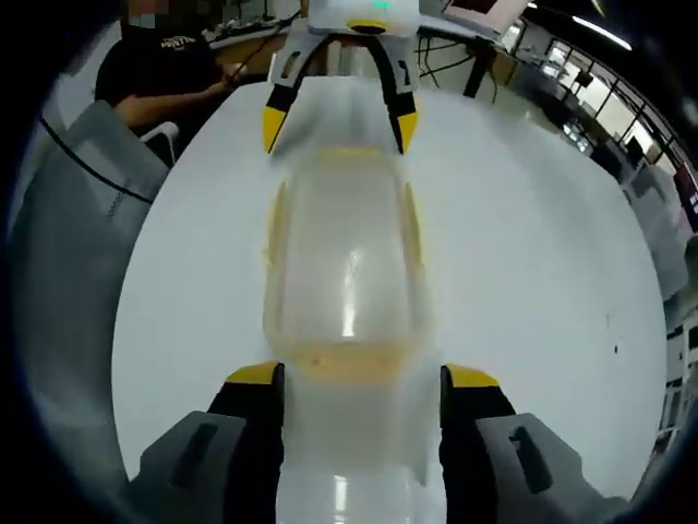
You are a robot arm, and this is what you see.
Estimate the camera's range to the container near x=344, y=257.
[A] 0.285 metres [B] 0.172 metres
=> B
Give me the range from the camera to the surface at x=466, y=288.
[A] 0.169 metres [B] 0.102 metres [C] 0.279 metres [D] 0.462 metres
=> A
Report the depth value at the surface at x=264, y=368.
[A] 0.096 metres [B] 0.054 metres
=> A
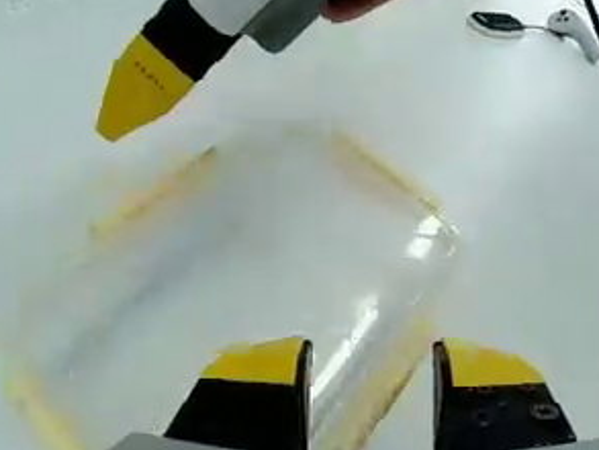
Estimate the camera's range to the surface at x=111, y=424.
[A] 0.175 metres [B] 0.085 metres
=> A
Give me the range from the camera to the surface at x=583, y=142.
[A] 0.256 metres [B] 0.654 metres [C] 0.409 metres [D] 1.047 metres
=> C
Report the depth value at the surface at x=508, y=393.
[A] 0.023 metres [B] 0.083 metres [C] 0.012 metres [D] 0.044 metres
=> B
